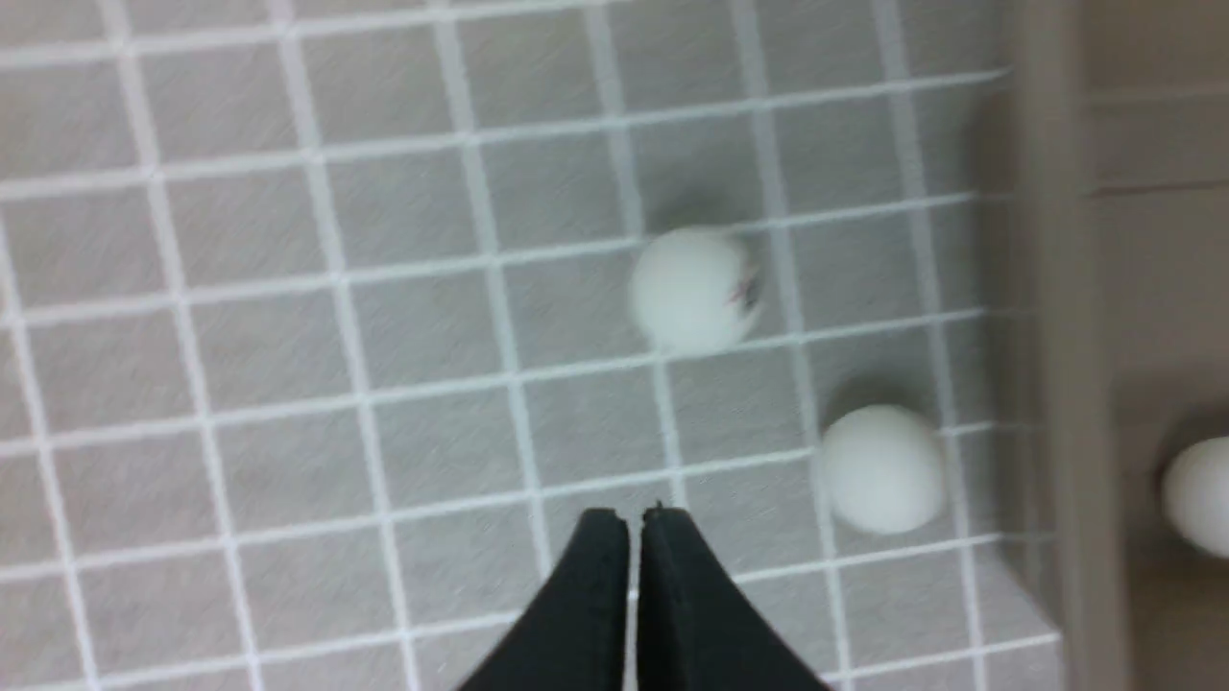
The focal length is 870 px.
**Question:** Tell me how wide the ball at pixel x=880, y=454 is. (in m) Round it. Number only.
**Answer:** 0.03

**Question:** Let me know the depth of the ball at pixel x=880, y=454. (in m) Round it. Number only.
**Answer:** 0.26

